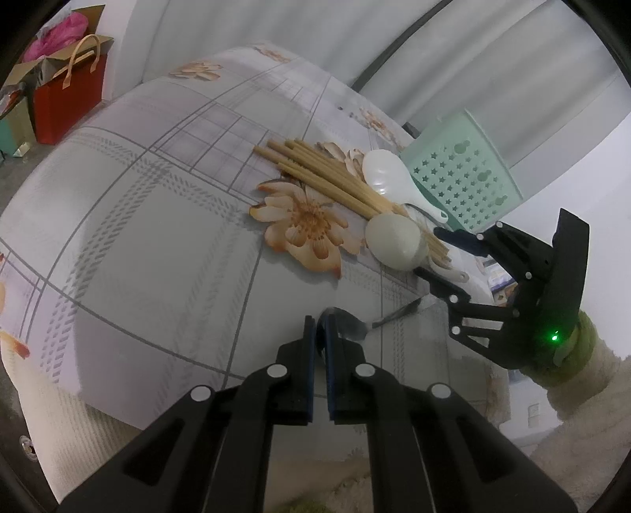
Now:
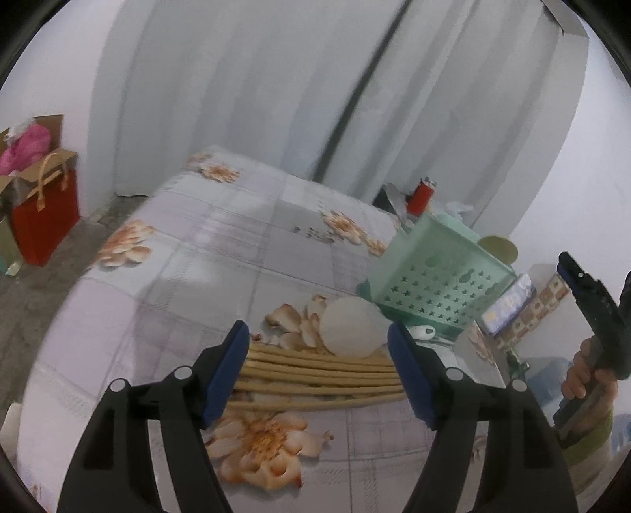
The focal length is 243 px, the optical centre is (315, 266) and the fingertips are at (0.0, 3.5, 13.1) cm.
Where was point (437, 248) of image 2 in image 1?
[465, 138]
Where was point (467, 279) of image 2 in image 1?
[484, 179]
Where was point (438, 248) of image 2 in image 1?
[466, 137]
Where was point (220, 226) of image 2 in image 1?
[278, 82]
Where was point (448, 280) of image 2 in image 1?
[469, 173]
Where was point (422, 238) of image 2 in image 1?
[454, 125]
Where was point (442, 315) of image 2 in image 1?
[456, 208]
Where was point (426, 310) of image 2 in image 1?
[445, 196]
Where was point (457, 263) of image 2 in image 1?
[479, 159]
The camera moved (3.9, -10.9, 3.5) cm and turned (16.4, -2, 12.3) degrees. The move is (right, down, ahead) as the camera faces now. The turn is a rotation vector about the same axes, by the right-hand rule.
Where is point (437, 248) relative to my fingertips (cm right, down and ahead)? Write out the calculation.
Match in image 1: (465, 138)
Lens distortion: too large to triangulate
Depth ~ 23.1 cm
Right of the camera ~ 12.8 cm
Down from the camera ~ -1.9 cm
Offset = (right, down, depth) - fingertips = (12.8, -1.9, 23.1) - (0.0, 3.5, 13.1) = (12.8, -5.4, 10.0) cm
Between the fingers? no
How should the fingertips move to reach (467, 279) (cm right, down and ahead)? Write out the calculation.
Match in image 1: (484, 179)
Lens distortion: too large to triangulate
Depth ~ 25.5 cm
Right of the camera ~ 18.5 cm
Down from the camera ~ 1.5 cm
Offset = (right, down, depth) - fingertips = (18.5, 1.5, 25.5) - (0.0, 3.5, 13.1) = (18.5, -2.0, 12.4) cm
Between the fingers? no
